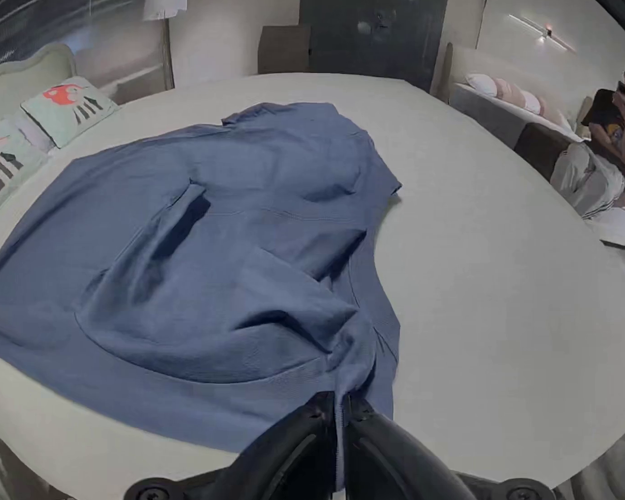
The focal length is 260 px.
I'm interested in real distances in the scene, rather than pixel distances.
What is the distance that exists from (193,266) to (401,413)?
175 mm

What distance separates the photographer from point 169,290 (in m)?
0.170

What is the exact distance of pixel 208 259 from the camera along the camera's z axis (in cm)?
18.9

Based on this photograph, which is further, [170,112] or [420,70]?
[420,70]

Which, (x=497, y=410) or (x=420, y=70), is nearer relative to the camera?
(x=497, y=410)

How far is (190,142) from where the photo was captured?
34.2 cm

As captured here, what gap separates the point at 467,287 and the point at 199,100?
85.1cm

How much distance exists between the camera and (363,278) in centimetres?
17.8

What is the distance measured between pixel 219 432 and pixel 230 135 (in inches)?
14.12

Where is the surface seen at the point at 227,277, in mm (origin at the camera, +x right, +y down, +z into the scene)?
(-60, 18, 175)

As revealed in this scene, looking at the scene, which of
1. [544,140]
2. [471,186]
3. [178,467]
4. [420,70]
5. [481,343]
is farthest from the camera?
[420,70]

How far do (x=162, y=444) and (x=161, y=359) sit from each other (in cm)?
5.2

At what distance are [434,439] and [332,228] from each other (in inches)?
6.56

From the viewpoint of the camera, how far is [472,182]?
0.958 feet

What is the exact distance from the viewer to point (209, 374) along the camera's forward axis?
0.126m

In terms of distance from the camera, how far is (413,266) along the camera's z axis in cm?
18.5

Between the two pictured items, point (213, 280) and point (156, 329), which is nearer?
point (156, 329)

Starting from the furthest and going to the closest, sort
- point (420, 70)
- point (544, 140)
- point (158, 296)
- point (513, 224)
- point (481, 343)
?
point (420, 70)
point (544, 140)
point (513, 224)
point (158, 296)
point (481, 343)

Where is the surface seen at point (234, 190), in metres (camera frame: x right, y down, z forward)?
(-0.078, -0.060, 0.249)

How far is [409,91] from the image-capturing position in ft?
2.722

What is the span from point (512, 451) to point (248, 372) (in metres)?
0.163

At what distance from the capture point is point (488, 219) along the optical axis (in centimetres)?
23.3

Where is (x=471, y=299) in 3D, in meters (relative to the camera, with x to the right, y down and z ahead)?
(0.117, 0.034, 0.163)
